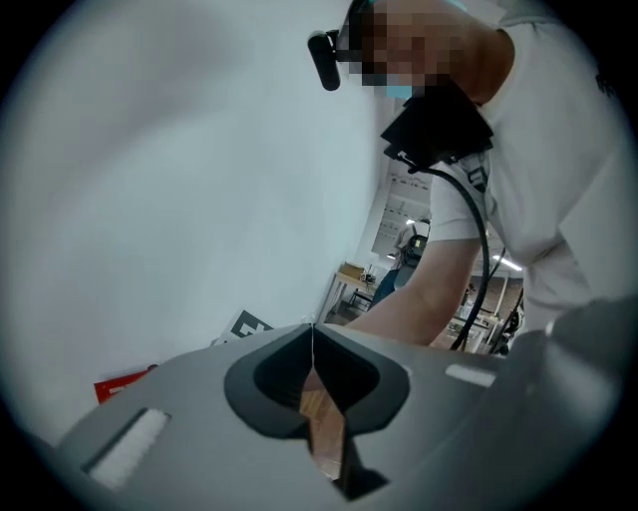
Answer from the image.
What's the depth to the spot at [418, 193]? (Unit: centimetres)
Approximately 239 centimetres.
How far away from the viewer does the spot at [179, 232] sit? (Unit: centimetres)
It's about 19 centimetres away.
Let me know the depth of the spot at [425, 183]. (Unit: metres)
About 2.21 metres from the camera.
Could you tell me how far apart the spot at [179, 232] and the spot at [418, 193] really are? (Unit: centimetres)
Around 320 centimetres, point to point.
